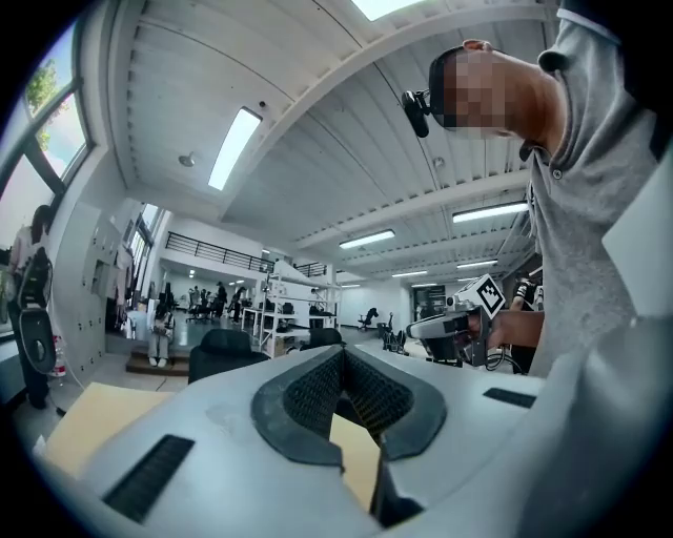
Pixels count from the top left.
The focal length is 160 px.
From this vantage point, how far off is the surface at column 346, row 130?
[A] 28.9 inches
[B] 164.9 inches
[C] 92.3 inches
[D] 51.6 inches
[D]
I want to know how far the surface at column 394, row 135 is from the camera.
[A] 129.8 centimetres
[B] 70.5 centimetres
[A]
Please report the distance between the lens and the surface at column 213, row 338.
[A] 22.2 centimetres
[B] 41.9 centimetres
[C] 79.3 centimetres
[C]
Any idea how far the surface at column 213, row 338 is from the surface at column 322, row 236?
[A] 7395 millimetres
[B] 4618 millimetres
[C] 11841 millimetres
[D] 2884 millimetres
[D]
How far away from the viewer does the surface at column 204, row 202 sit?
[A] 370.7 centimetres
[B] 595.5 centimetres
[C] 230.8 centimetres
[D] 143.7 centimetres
[C]
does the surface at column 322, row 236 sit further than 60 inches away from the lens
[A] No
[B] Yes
[B]
